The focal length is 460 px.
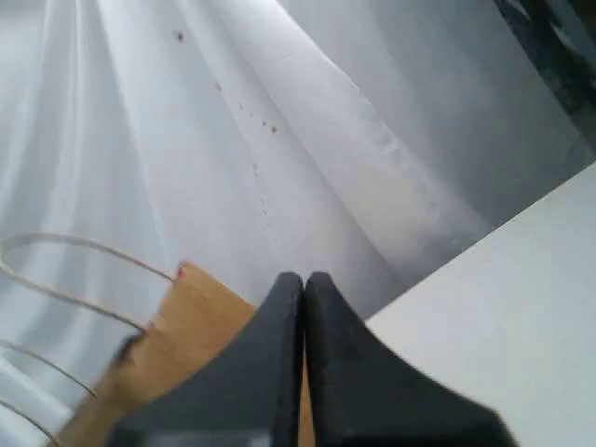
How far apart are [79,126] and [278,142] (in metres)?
0.39

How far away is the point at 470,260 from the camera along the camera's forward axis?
646mm

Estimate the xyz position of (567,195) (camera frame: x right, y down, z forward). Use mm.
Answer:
(359, -12, 616)

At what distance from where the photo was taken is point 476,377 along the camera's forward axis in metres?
0.45

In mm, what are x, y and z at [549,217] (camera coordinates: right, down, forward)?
(327, 17, 599)

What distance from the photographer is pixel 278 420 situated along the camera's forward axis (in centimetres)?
5.5

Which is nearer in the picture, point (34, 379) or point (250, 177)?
point (250, 177)

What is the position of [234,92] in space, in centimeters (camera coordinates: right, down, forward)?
(-11.8, -20.8, 85.9)

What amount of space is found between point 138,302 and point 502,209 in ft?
2.49

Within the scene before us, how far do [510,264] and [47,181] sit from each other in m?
0.86

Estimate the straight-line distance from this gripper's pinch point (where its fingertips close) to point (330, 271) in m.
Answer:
0.79

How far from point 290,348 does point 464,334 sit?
49.5cm

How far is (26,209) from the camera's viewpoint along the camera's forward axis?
94.7 centimetres

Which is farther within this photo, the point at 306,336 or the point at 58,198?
the point at 58,198

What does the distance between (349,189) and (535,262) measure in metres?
0.37

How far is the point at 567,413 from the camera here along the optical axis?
1.164 ft

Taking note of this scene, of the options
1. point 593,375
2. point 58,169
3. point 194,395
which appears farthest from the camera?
point 58,169

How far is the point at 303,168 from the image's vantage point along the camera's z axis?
87.3 cm

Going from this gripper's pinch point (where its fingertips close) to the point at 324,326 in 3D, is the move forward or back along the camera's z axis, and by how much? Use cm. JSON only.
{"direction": "back", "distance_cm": 3.3}

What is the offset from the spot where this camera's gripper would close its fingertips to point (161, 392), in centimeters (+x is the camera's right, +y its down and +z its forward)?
(-8.3, 8.0, 15.9)

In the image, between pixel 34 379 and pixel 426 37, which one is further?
pixel 34 379

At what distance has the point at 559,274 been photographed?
0.49 metres

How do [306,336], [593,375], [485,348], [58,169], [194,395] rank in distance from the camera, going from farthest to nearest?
1. [58,169]
2. [485,348]
3. [593,375]
4. [306,336]
5. [194,395]

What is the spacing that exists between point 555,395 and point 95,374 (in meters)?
0.97

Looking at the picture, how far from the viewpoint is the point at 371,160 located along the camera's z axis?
0.83 metres

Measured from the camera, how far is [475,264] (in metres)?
0.63

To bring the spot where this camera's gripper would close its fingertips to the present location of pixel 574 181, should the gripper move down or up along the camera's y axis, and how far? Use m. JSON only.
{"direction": "up", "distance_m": 0.065}
